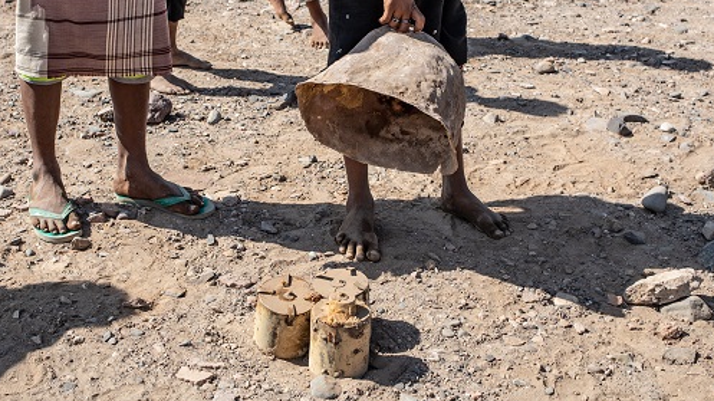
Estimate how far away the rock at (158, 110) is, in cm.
395.7
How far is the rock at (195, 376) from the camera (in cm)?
232.6
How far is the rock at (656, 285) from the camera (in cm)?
267.6
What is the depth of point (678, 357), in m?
2.46
